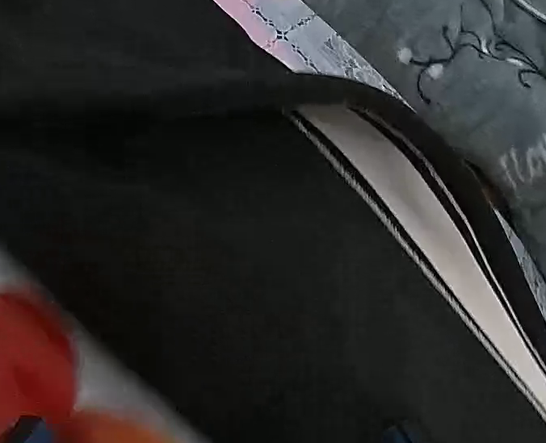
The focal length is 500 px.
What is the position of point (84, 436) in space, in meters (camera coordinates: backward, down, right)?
(-0.099, 0.048, -0.042)

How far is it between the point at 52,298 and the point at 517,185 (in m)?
0.371

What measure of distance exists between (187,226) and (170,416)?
0.052 m

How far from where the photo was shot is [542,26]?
38.9cm

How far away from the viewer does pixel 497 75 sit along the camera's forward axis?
37.2 centimetres

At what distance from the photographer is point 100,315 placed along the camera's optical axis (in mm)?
118

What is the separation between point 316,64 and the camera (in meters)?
0.339

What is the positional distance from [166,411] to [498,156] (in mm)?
350

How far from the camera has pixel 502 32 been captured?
0.403 metres

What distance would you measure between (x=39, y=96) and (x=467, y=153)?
0.351m

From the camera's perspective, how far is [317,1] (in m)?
0.395

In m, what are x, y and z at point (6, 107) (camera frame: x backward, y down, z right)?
(-0.120, -0.033, -0.071)

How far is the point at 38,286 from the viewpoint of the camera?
4.53 inches

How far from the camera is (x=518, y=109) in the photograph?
0.363 meters

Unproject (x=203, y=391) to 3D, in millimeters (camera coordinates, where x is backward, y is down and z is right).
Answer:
(-122, 44, -18)

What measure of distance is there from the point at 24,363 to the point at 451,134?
1.218 feet

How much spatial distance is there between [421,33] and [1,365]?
38.8cm

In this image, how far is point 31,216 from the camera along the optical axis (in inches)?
4.53
